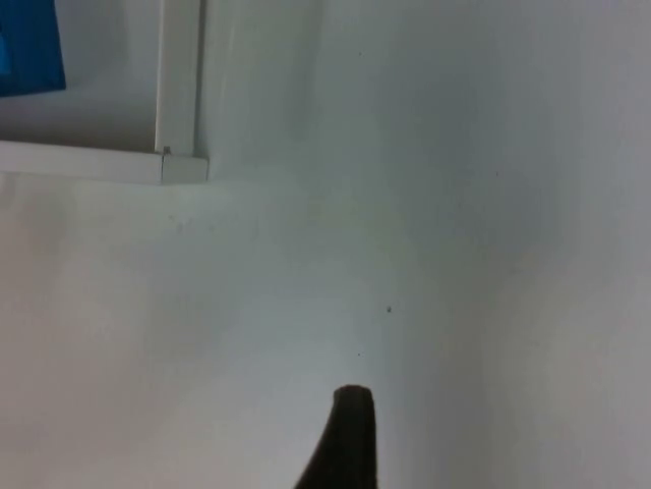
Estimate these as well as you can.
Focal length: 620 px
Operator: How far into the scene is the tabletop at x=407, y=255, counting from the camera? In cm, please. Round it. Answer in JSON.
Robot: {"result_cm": 31}
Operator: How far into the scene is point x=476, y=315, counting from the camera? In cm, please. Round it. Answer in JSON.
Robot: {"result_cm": 31}
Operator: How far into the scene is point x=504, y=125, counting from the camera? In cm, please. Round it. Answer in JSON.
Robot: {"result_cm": 31}
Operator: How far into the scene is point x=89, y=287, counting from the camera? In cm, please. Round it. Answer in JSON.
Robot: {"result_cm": 32}
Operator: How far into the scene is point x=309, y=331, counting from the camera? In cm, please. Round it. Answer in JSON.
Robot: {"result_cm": 32}
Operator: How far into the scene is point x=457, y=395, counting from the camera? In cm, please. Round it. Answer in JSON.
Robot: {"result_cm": 32}
